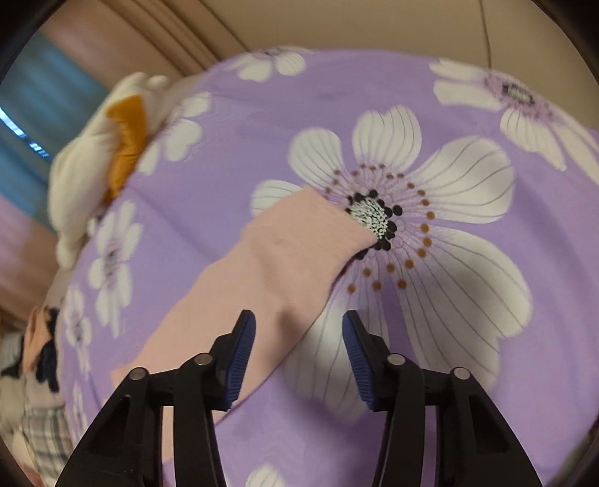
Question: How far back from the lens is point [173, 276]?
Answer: 243 mm

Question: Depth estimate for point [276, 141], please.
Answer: 258 mm

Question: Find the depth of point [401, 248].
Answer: 142 mm

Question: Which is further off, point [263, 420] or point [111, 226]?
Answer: point [111, 226]

